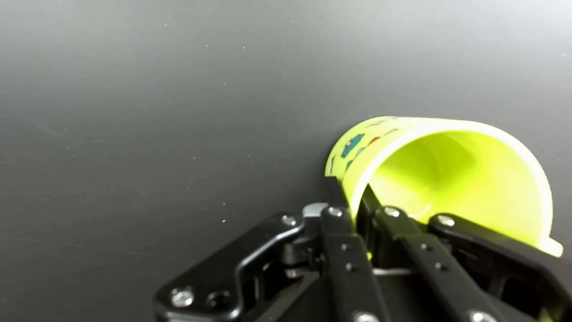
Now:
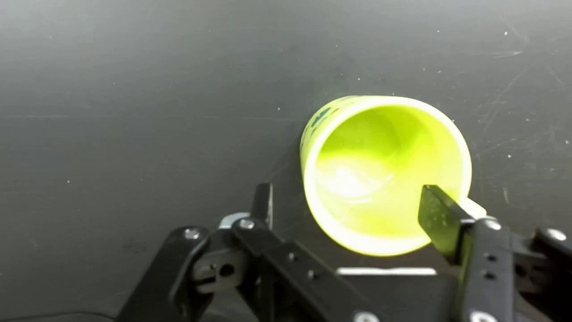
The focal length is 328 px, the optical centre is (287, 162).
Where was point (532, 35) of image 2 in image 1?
hidden
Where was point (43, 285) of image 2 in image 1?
out of view
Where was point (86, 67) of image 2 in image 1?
[6, 266]
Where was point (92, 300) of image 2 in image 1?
out of view
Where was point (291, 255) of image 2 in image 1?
on the gripper
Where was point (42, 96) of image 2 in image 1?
out of view
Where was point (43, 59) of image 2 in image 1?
out of view
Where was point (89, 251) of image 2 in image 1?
out of view
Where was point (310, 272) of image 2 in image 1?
on the gripper
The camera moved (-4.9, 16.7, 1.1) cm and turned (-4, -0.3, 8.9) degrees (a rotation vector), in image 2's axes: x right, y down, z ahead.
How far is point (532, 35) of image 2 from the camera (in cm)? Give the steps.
In image 1: hidden, so can't triangulate
Depth: about 24.5 cm
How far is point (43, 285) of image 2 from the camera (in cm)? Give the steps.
In image 1: out of view, so can't triangulate
Depth: about 29.2 cm
